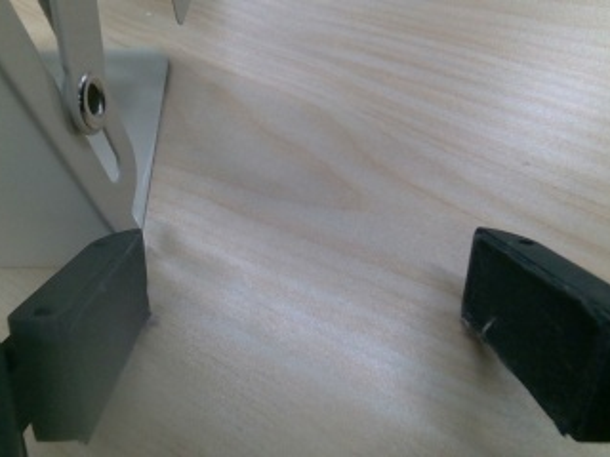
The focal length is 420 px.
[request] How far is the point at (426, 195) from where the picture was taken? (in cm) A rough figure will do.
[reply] Looks like 12 cm.
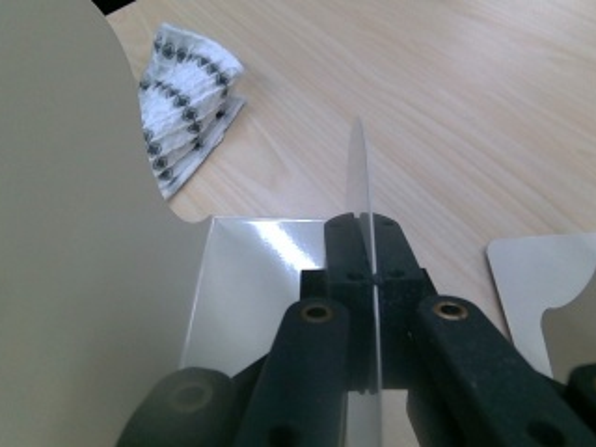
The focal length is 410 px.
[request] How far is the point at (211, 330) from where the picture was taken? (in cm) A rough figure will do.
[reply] Looks like 25 cm.
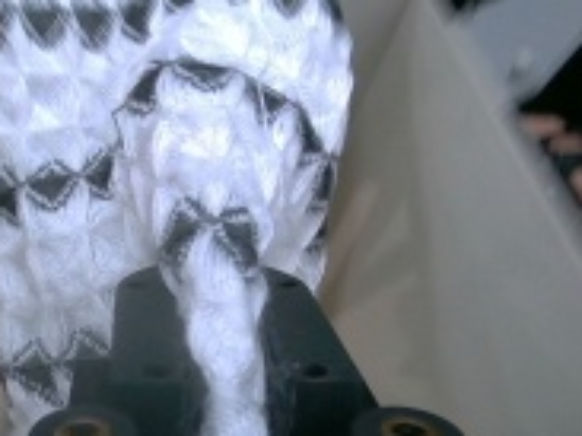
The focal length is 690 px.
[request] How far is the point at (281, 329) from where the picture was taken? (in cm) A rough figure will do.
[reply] Looks like 9 cm.
